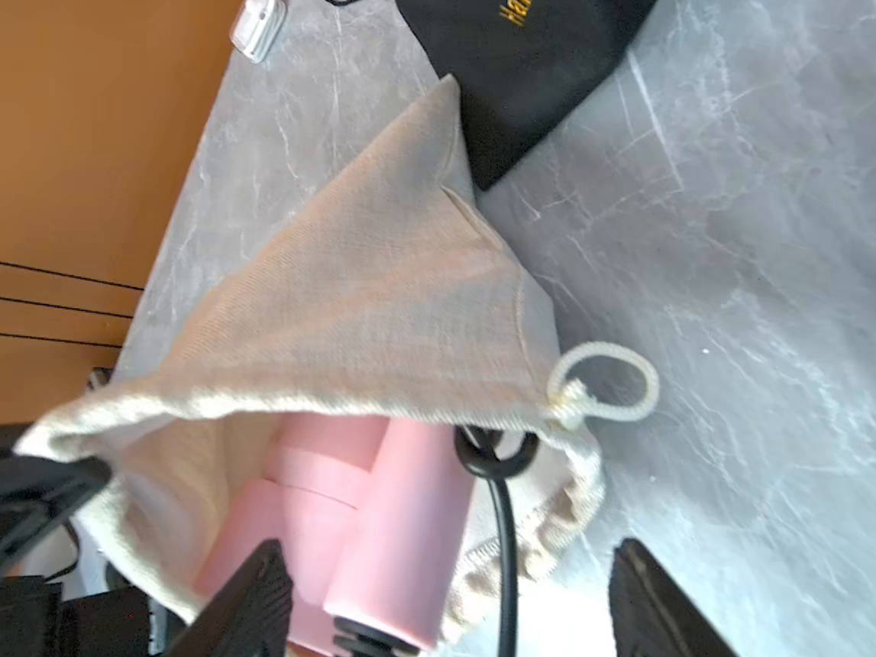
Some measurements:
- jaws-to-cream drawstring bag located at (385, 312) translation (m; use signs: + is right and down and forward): (-0.021, -0.005, 0.078)
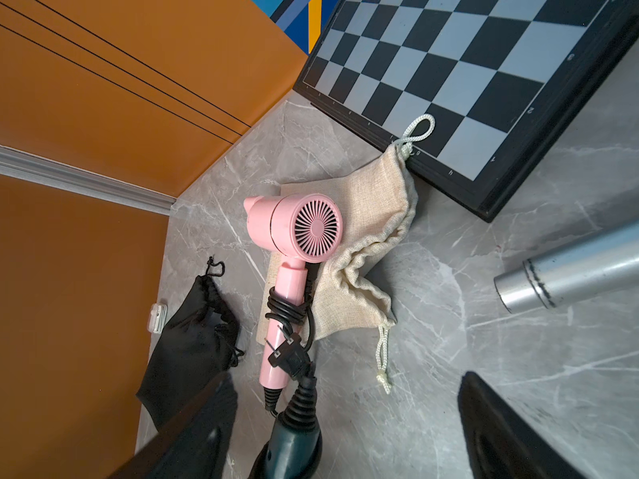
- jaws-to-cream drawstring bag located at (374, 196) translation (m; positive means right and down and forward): (0.025, -0.002, 0.183)
